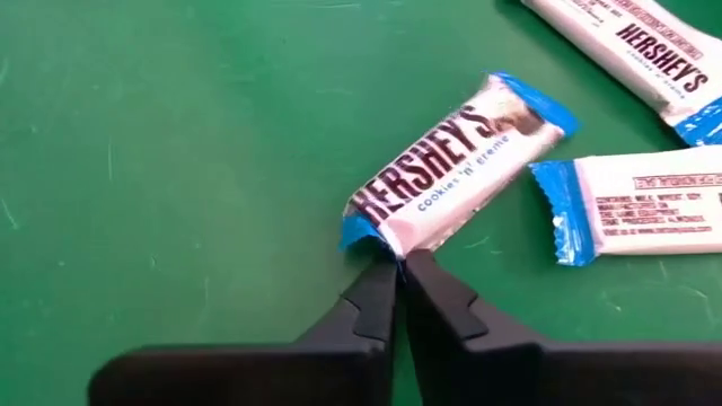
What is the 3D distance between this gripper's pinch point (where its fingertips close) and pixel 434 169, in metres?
0.030

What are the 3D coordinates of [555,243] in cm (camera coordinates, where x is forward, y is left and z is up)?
(10.6, -5.4, -1.2)

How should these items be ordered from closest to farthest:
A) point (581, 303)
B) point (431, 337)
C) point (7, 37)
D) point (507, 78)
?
point (431, 337) < point (581, 303) < point (507, 78) < point (7, 37)

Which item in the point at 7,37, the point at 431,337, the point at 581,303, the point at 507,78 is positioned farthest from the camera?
the point at 7,37

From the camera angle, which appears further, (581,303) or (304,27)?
(304,27)

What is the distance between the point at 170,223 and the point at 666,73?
16.3cm

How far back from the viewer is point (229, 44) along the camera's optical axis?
140 mm

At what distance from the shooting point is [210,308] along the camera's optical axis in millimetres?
107

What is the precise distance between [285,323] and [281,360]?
7.4cm

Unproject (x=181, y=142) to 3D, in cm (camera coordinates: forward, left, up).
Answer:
(12.7, 6.5, 2.1)

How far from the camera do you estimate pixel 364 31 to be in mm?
137

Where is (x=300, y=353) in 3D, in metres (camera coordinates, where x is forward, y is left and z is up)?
(0.034, 0.006, -0.014)

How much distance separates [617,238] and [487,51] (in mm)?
76

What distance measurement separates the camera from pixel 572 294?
0.331 feet

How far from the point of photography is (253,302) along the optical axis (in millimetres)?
106

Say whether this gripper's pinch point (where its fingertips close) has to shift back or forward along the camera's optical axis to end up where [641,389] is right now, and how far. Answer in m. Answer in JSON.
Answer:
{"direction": "back", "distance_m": 0.074}

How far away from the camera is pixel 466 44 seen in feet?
0.433

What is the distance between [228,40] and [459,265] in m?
0.119

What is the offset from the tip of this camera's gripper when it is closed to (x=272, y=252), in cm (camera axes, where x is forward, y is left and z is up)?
(0.2, 3.9, 0.4)

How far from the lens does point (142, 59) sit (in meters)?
0.141

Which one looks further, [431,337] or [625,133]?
[625,133]

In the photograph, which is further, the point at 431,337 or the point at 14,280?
the point at 14,280

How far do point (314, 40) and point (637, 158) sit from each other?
114 millimetres

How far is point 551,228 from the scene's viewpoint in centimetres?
10.7

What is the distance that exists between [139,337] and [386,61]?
0.390 ft

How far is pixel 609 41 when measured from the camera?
0.119 meters

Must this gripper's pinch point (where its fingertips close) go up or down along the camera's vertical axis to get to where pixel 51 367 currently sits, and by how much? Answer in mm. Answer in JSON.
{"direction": "down", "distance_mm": 29}
